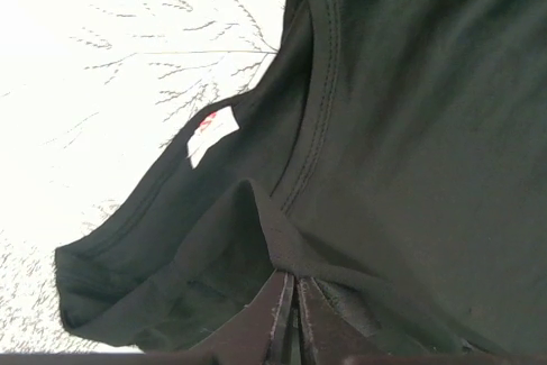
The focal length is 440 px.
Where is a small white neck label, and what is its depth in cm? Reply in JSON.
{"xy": [213, 122], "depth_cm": 23.3}
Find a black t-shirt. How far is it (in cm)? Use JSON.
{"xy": [485, 122], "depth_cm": 24.1}
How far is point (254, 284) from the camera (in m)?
0.245
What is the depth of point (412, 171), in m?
0.244
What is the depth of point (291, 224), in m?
0.245
